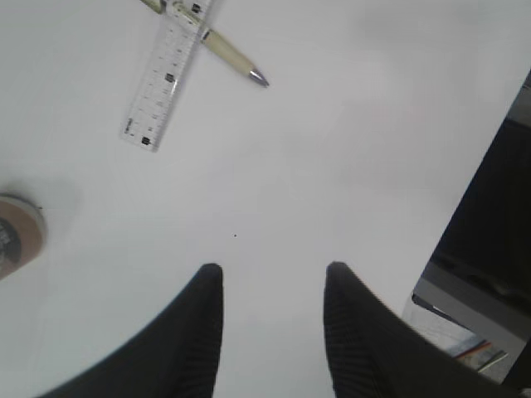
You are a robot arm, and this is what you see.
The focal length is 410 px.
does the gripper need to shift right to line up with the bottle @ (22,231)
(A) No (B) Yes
(A) No
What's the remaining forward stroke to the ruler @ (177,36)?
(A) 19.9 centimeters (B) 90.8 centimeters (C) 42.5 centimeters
(A) 19.9 centimeters
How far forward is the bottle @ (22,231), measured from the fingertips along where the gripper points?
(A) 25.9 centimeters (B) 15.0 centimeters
(B) 15.0 centimeters
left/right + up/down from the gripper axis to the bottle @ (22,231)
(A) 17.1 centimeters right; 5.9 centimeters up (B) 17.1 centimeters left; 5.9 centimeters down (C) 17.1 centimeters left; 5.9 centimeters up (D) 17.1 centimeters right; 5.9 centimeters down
(B) 17.1 centimeters left; 5.9 centimeters down
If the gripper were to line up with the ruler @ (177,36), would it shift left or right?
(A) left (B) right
(A) left
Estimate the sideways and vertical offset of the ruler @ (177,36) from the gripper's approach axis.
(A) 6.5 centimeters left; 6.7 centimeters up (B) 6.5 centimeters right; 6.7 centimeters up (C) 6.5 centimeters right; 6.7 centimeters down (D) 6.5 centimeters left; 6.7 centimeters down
(A) 6.5 centimeters left; 6.7 centimeters up
